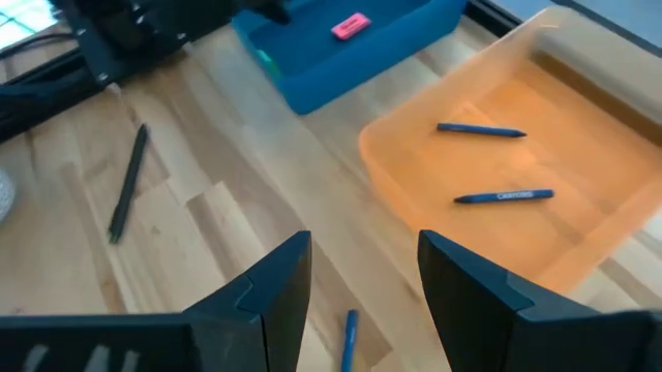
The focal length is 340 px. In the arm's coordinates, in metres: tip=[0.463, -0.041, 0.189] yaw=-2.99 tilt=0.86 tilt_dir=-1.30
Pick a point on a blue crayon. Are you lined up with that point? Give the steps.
Blue crayon: pixel (528, 194)
Where the gripper would land if lowered vertically: (383, 319)
Offset right in the image ~ 0.140 m
Offset up in the image ~ 0.105 m
Image right, in the arm's axes = (cos(yaw), sin(yaw)) = (cos(-2.99), sin(-2.99)) = (-0.989, -0.151)
Image up, in the arm's axes = (-sin(yaw), cos(yaw)) = (0.151, -0.989)
Move = offset right * image right + offset up * image up = 0.140 * (-0.989, -0.151) + 0.105 * (0.151, -0.989) = (-0.123, -0.125) m
Target = tip + move = (0.463, -0.041) + (-0.123, -0.125) = (0.340, -0.166) m
Length of the move = sqrt((-0.123)**2 + (-0.125)**2) = 0.175 m
Lined up (within 0.02 m)? 0.175 >= 0.02, so no
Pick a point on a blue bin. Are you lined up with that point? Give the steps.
Blue bin: pixel (302, 60)
Where the gripper would land if lowered vertically: (383, 319)
Offset right in the image ~ -0.083 m
Offset up in the image ~ 0.307 m
Image right, in the arm's axes = (cos(yaw), sin(yaw)) = (cos(-2.99), sin(-2.99)) = (-0.989, -0.151)
Image up, in the arm's axes = (-sin(yaw), cos(yaw)) = (0.151, -0.989)
Move = offset right * image right + offset up * image up = -0.083 * (-0.989, -0.151) + 0.307 * (0.151, -0.989) = (0.128, -0.291) m
Target = tip + move = (0.463, -0.041) + (0.128, -0.291) = (0.591, -0.332) m
Length of the move = sqrt(0.128**2 + (-0.291)**2) = 0.318 m
Lined up (within 0.02 m)? 0.318 >= 0.02, so no
